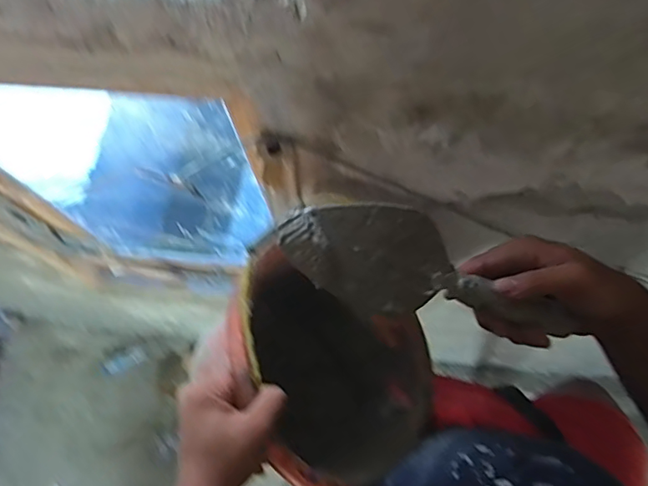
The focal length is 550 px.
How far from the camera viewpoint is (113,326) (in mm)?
2345

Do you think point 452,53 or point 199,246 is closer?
point 452,53

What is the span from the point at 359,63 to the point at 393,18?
75 mm

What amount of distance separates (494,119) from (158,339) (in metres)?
2.188

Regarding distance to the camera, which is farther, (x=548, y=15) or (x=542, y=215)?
(x=542, y=215)

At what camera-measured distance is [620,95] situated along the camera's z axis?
1.782 feet

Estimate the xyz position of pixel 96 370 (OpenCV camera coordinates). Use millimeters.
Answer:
(-1047, 586, 2513)

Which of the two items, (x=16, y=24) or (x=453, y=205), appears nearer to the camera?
(x=16, y=24)

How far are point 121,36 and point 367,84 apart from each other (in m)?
0.258

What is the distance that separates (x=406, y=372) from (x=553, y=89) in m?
0.357

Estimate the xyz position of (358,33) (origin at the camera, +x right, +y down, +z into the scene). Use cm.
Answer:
(3.2, -19.1, 49.9)

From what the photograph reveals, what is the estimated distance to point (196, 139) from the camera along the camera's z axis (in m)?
0.919

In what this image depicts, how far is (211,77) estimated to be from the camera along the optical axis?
0.605 m

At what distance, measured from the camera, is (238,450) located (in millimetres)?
463

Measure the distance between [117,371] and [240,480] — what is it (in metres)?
2.217

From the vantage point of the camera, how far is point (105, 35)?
0.562 metres

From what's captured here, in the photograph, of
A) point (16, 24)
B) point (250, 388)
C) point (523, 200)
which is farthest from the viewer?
point (523, 200)

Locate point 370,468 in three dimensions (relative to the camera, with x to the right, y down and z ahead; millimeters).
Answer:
(50, 244, 589)

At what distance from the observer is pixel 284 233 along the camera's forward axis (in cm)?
42.1

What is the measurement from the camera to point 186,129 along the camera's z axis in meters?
0.897

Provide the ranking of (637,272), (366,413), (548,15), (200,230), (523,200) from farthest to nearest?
(200,230), (637,272), (523,200), (366,413), (548,15)

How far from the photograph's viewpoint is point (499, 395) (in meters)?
0.731

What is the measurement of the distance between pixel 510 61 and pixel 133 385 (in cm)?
237.8
